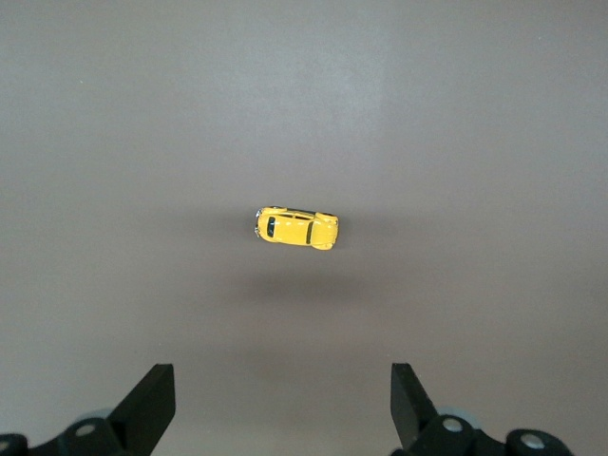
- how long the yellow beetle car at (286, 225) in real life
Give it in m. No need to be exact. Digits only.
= 0.10
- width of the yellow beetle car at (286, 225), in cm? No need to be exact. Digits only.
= 4
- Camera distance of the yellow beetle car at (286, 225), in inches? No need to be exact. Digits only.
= 18
